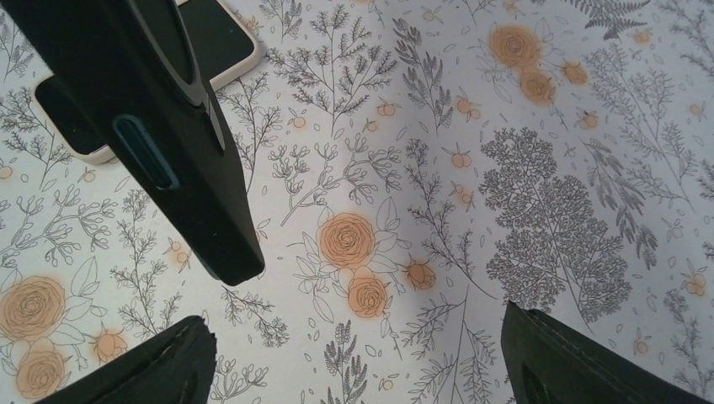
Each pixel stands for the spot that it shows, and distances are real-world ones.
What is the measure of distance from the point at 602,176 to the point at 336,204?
21.0 cm

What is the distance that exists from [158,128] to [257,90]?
0.222 metres

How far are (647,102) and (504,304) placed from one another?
8.64 inches

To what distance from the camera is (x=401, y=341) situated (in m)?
0.238

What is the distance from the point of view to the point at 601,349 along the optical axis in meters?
0.068

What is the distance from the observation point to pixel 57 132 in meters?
0.256

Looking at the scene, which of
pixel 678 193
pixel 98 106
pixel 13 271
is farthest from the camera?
pixel 678 193

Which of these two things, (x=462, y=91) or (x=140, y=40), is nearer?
(x=140, y=40)

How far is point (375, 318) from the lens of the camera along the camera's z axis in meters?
0.240

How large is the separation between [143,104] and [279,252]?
0.187 metres

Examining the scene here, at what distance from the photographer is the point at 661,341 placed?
25.1 centimetres

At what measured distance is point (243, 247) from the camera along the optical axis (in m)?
0.097

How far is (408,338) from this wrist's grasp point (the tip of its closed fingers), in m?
0.156

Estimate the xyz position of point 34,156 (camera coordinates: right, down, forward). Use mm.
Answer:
(-227, -34, 250)

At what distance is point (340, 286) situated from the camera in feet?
0.800

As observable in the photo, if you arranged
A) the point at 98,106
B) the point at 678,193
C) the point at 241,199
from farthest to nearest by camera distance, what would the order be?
the point at 678,193, the point at 241,199, the point at 98,106

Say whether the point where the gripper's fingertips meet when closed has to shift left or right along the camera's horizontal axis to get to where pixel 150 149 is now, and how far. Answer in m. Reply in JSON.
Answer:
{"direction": "left", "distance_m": 0.044}

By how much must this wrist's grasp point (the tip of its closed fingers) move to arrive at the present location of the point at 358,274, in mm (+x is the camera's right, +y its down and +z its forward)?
(-2, 13, 152)

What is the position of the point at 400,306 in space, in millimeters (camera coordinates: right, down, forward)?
(28, 68, 243)

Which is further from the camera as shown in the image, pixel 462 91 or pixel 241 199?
pixel 462 91

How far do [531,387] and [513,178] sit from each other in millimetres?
213

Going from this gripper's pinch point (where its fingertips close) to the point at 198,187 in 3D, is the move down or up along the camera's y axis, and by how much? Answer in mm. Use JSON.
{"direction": "up", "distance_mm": 38}

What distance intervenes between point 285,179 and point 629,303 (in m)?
0.262

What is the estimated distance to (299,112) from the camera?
10.83 inches

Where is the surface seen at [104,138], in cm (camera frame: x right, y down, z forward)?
(-4.8, -1.3, 6.8)

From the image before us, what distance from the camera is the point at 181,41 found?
4.03 inches

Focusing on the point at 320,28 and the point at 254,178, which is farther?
the point at 320,28
